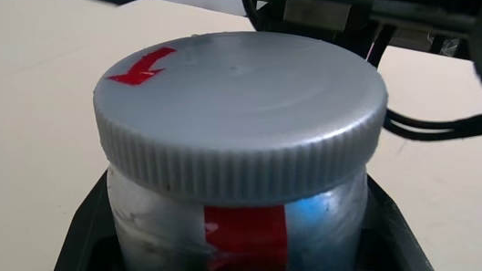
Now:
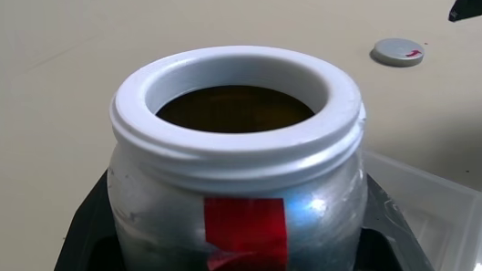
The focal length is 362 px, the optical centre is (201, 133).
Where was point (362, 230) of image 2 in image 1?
on the gripper
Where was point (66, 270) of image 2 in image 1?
on the gripper
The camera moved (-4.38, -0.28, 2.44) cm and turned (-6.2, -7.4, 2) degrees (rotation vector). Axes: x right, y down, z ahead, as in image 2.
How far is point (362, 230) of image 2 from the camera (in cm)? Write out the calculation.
Same point in image 1: it moves with the camera, so can't triangulate
Depth by eye ≈ 8.0 cm
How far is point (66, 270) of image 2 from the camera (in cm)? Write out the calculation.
Same point in image 1: it moves with the camera, so can't triangulate
Depth by eye ≈ 7.3 cm
